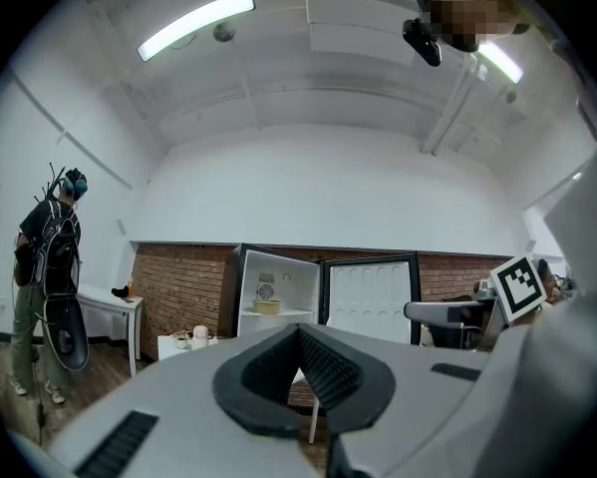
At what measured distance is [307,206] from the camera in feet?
4.208

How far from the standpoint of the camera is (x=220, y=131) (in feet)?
5.793

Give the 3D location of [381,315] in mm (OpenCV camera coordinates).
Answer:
(329, 301, 512)

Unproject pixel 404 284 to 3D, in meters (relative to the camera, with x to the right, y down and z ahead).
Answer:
(0.411, 0.174, 0.502)

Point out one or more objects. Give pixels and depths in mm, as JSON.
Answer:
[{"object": "container", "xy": [268, 307], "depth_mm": 528}]

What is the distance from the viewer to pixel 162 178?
161.4 cm

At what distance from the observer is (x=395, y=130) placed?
5.197 feet

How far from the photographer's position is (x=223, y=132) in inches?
70.33

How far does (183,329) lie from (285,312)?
1240 millimetres

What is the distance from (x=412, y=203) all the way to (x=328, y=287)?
49.85 inches

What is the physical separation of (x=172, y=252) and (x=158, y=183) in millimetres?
1138

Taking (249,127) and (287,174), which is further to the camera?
(249,127)

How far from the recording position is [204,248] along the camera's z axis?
4.407ft

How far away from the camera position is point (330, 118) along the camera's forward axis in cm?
160.2

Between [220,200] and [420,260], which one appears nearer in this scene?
[420,260]

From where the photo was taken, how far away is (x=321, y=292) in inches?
26.52

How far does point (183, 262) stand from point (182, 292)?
30.7cm

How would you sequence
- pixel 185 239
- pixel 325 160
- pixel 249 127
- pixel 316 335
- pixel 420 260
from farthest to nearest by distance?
pixel 249 127 → pixel 325 160 → pixel 185 239 → pixel 420 260 → pixel 316 335
